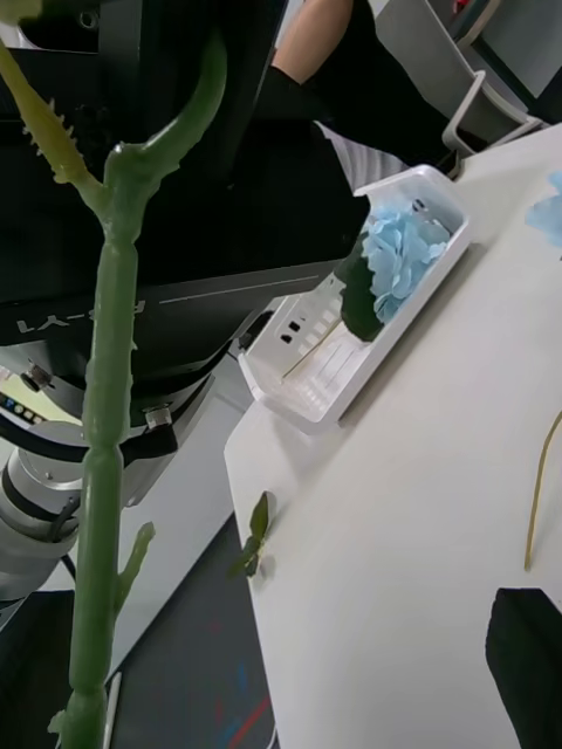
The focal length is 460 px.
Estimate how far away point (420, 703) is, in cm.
30.9
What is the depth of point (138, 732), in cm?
218.2
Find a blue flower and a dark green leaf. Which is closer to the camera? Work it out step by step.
Blue flower: pixel (398, 248), depth: about 58.0 cm
Dark green leaf: pixel (260, 519), depth: about 63.9 cm
Comparison: 58.0 < 63.9
Answer: blue flower
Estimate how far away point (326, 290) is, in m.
0.82
